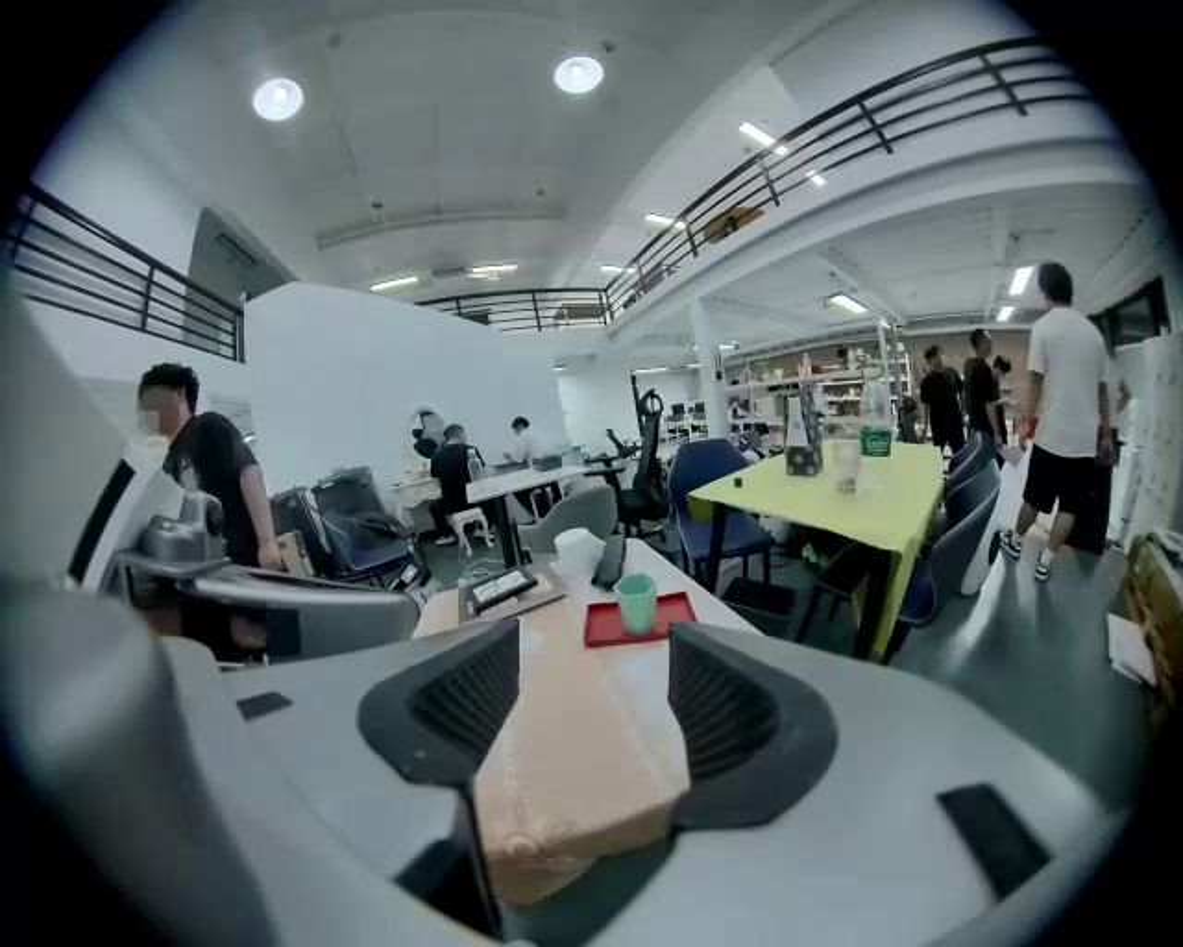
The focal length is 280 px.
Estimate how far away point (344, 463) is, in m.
2.193
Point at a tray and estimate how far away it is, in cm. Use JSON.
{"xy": [601, 626], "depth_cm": 47.7}
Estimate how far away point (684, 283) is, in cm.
308.8
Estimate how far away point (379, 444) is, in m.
2.424
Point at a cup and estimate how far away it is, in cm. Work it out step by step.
Position in the image: (634, 590)
Opposite edges: (633, 576), (641, 633)
Apparent span = √((641 - 633)² + (633 - 576)²) = 58 px
True span ≈ 9.6 cm
Depth = focal length · true span / apparent span = 280 · 9.6 / 58 = 46.3 cm
